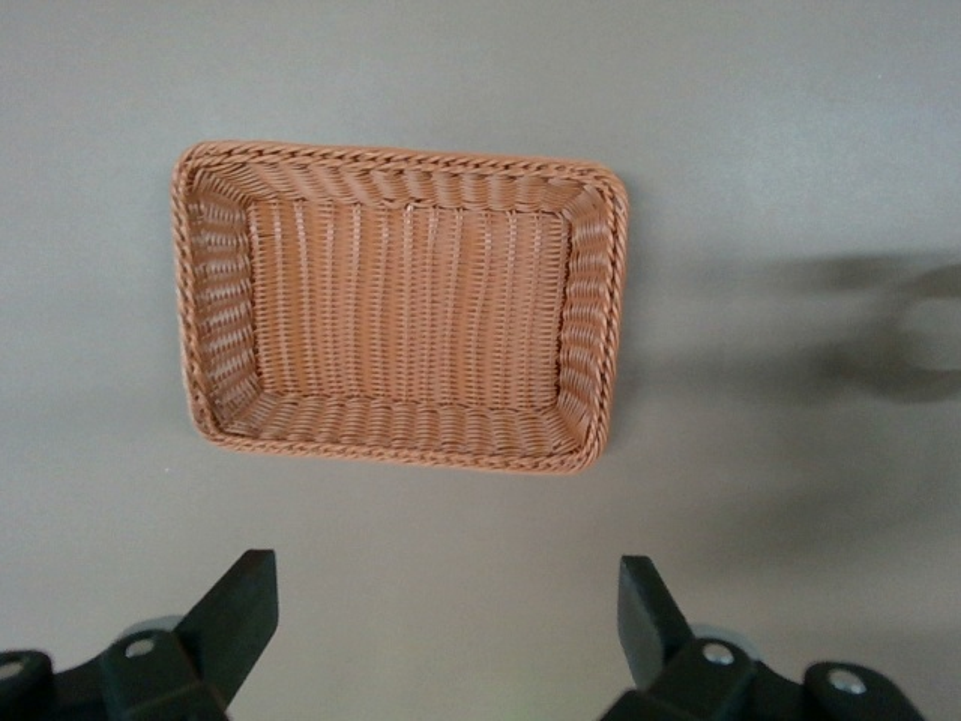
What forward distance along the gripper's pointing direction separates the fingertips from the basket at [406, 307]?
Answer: 0.353 meters
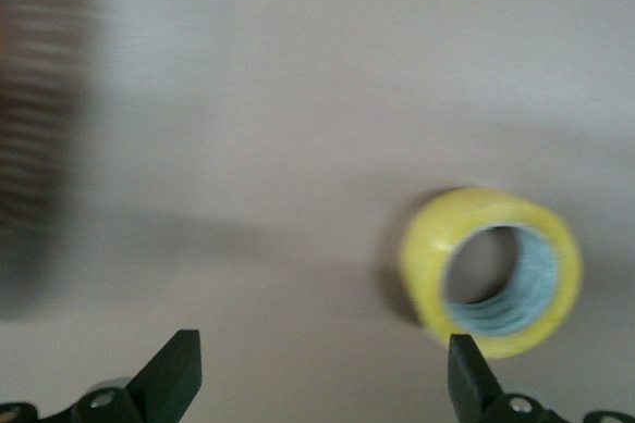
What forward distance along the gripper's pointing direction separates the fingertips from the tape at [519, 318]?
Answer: 0.121 meters
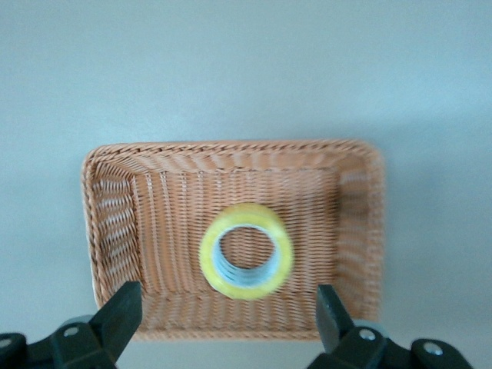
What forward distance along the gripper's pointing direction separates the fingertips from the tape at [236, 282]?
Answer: 0.202 meters
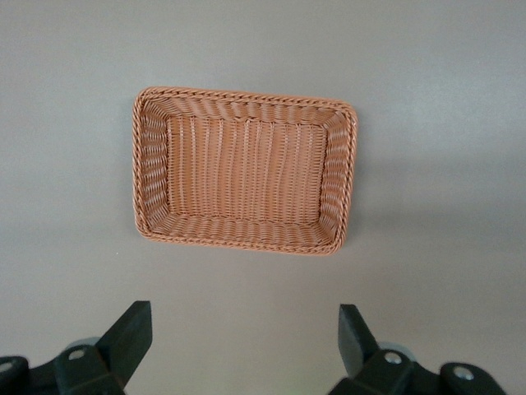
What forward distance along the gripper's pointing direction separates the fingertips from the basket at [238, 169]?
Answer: 0.401 meters
